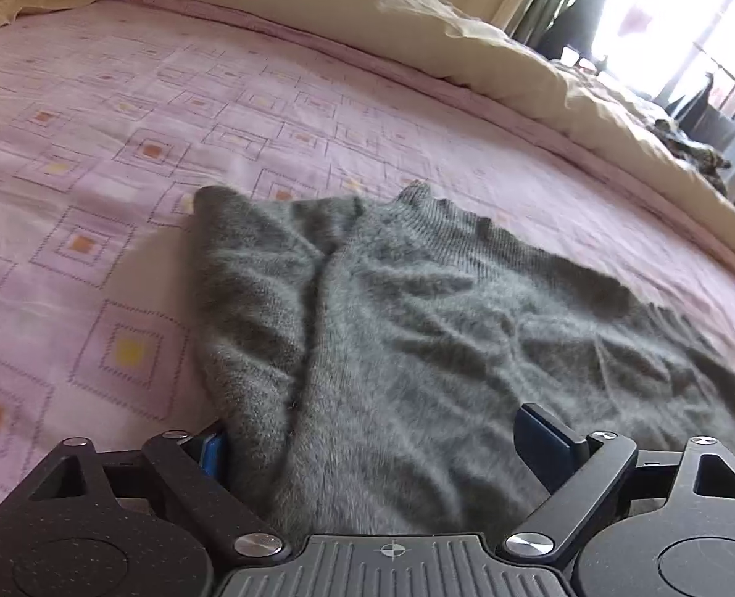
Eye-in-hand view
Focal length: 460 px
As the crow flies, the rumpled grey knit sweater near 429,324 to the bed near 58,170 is 19.3cm.
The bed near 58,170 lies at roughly 18.3cm from the camera.
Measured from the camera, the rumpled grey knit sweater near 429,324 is 18.5cm away.
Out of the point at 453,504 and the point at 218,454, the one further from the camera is the point at 453,504.
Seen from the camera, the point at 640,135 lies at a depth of 63.8cm.
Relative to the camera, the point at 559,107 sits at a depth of 57.2cm.
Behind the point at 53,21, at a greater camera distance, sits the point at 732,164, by 133.7cm.
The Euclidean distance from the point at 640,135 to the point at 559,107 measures 19.7cm.
